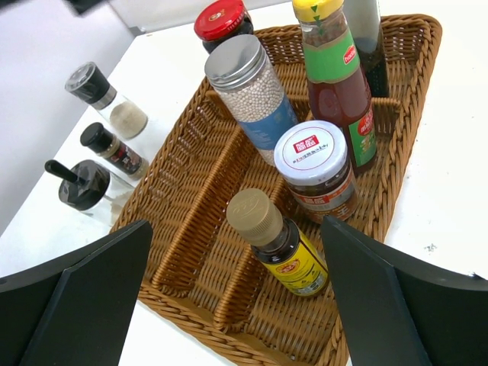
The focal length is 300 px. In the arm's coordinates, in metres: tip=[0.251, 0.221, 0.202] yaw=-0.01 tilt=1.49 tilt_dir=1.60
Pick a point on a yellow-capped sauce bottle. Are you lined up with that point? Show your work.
Yellow-capped sauce bottle: pixel (278, 243)
Where the gripper would land if lowered vertically: (295, 278)
Offset right in the picture ≈ 0.003 m
Offset up in the picture ≈ 0.011 m
Picture right, in the arm's axes = (cos(yaw), sin(yaw)) = (cos(-0.01), sin(-0.01)) = (1.000, -0.010)
Picture up, in the arm's axes = (-sin(yaw), cos(yaw)) = (0.010, 1.000)
Move = offset right × picture right + offset up × picture up = 0.003 × (1.000, -0.010) + 0.011 × (0.010, 1.000) = (0.003, 0.011) m
Goal = tip + move = (0.251, 0.221) + (0.003, 0.011) = (0.254, 0.232) m
Length of the move = √(0.003² + 0.011²) = 0.011 m
Lined up (within 0.02 m)? 0.011 < 0.02, so yes
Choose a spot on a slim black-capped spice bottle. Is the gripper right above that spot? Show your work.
Slim black-capped spice bottle: pixel (97, 139)
Where the gripper would land if lowered vertically: (295, 278)
Offset right in the picture ≈ -0.254 m
Offset up in the picture ≈ 0.224 m
Picture right, in the arm's axes = (cos(yaw), sin(yaw)) = (cos(-0.01), sin(-0.01)) = (1.000, -0.010)
Picture up, in the arm's axes = (-sin(yaw), cos(yaw)) = (0.010, 1.000)
Move = offset right × picture right + offset up × picture up = -0.254 × (1.000, -0.010) + 0.224 × (0.010, 1.000) = (-0.252, 0.227) m
Goal = tip + move = (0.251, 0.221) + (-0.252, 0.227) = (-0.001, 0.448) m
Length of the move = √((-0.252)² + 0.227²) = 0.339 m
Lined up (within 0.02 m)? 0.339 ≥ 0.02, so no
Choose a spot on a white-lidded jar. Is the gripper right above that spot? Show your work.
White-lidded jar: pixel (313, 162)
Where the gripper would land if lowered vertically: (295, 278)
Offset right in the picture ≈ 0.031 m
Offset up in the picture ≈ 0.084 m
Picture right, in the arm's axes = (cos(yaw), sin(yaw)) = (cos(-0.01), sin(-0.01)) = (1.000, -0.010)
Picture up, in the arm's axes = (-sin(yaw), cos(yaw)) = (0.010, 1.000)
Move = offset right × picture right + offset up × picture up = 0.031 × (1.000, -0.010) + 0.084 × (0.010, 1.000) = (0.032, 0.084) m
Goal = tip + move = (0.251, 0.221) + (0.032, 0.084) = (0.283, 0.305) m
Length of the move = √(0.032² + 0.084²) = 0.090 m
Lined up (within 0.02 m)? 0.090 ≥ 0.02, so no
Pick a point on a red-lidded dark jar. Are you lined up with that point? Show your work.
Red-lidded dark jar: pixel (224, 19)
Where the gripper would land if lowered vertically: (295, 278)
Offset right in the picture ≈ -0.030 m
Offset up in the picture ≈ 0.281 m
Picture right, in the arm's axes = (cos(yaw), sin(yaw)) = (cos(-0.01), sin(-0.01)) = (1.000, -0.010)
Picture up, in the arm's axes = (-sin(yaw), cos(yaw)) = (0.010, 1.000)
Move = offset right × picture right + offset up × picture up = -0.030 × (1.000, -0.010) + 0.281 × (0.010, 1.000) = (-0.027, 0.281) m
Goal = tip + move = (0.251, 0.221) + (-0.027, 0.281) = (0.224, 0.502) m
Length of the move = √((-0.027)² + 0.281²) = 0.282 m
Lined up (within 0.02 m)? 0.282 ≥ 0.02, so no
